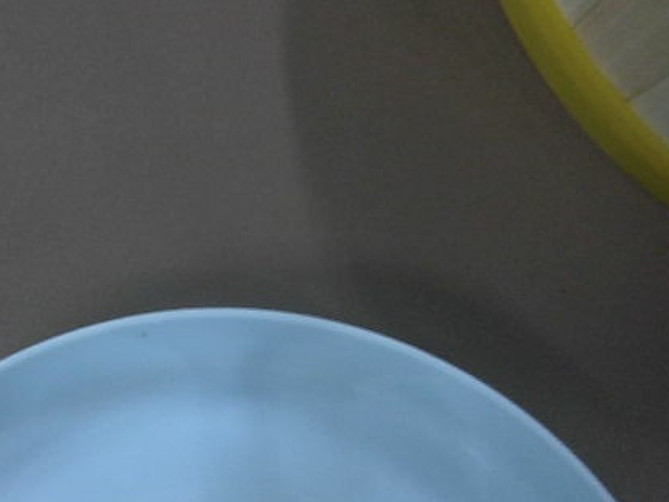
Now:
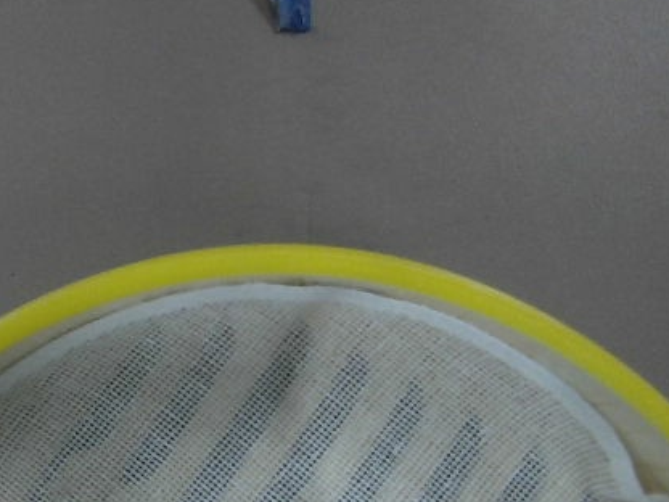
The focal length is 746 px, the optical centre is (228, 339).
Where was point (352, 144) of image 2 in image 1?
out of view
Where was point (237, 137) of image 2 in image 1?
out of view
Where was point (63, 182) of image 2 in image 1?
out of view
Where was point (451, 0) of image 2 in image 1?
out of view
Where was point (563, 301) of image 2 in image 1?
out of view
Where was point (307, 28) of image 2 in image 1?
out of view
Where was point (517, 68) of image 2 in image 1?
out of view
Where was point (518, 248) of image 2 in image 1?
out of view
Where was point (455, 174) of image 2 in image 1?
out of view
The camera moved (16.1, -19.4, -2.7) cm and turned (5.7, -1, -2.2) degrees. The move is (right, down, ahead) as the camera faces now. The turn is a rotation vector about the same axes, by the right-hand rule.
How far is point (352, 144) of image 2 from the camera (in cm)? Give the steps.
Same point in image 1: out of view, so can't triangulate
Depth by eye ~ 21.5 cm
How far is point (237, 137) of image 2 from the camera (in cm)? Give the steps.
Same point in image 1: out of view, so can't triangulate
Depth by eye ~ 21.6 cm
